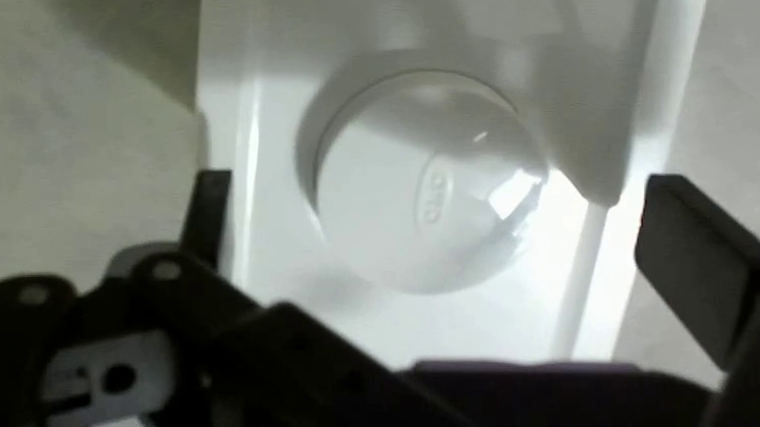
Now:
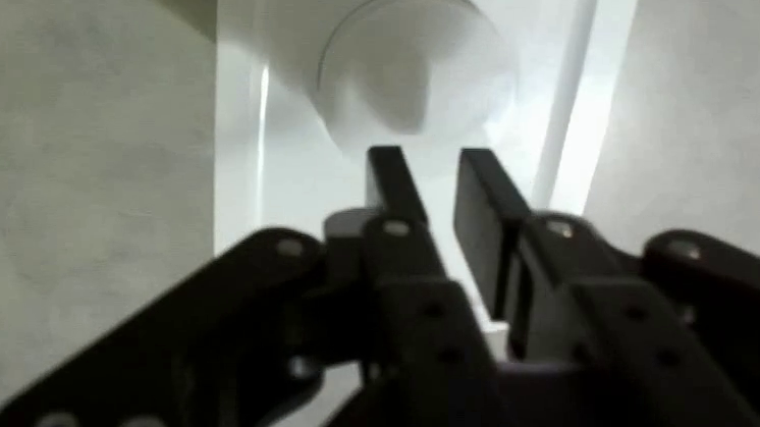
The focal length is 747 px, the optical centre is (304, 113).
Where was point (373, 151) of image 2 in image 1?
moved
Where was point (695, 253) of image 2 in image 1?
on the gripper
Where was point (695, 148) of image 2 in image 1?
hidden
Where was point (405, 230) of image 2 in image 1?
on the gripper
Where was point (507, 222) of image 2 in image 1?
on the gripper
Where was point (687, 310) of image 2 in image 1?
on the gripper
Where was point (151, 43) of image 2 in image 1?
[120, 122]
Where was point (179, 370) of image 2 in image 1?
on the gripper
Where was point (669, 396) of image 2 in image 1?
on the gripper
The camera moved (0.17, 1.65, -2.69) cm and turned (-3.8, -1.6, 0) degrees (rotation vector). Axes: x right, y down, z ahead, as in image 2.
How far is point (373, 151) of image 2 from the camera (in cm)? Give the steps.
Match in image 1: it moved, so can't triangulate
Depth by eye ≈ 16.0 cm
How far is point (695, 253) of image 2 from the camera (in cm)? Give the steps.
Match in image 1: it moves with the camera, so can't triangulate
Depth by eye ≈ 11.9 cm
